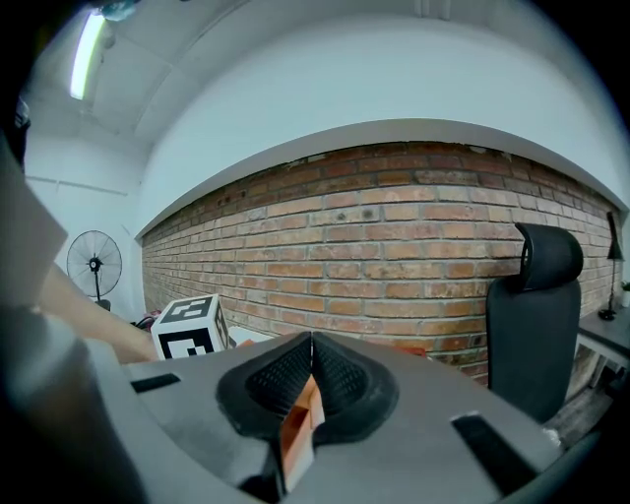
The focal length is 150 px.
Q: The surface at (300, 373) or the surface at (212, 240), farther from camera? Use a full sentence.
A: From the camera's viewpoint, the farther of the surface at (300, 373) and the surface at (212, 240) is the surface at (212, 240).
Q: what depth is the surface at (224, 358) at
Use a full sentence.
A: The z-distance from the camera to the surface at (224, 358) is 61 millimeters.
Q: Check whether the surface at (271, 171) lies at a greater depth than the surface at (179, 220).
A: No.
